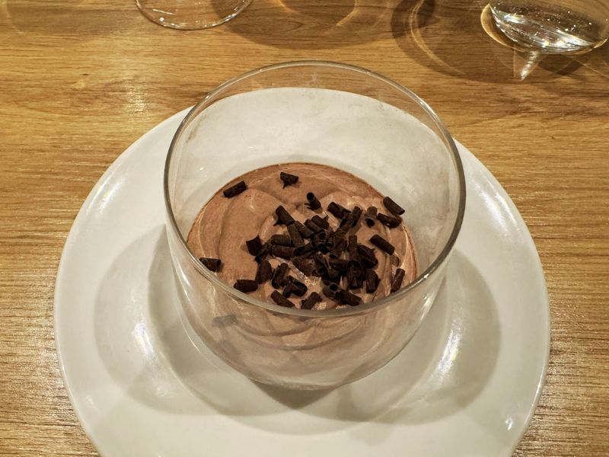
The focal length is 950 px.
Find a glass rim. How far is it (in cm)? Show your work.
Pixel: (314, 311)
Endpoints: (165, 170), (462, 222)
Apparent span = √((462 − 165)² + (222 − 170)²) = 302 px
Actual span ≈ 8.4 cm
Depth = focal length × actual span ÷ apparent span = 950 × 8.4 ÷ 302 = 26.4 cm
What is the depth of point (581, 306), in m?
0.320
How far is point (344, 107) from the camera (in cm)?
33.7
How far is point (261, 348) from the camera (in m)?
0.274
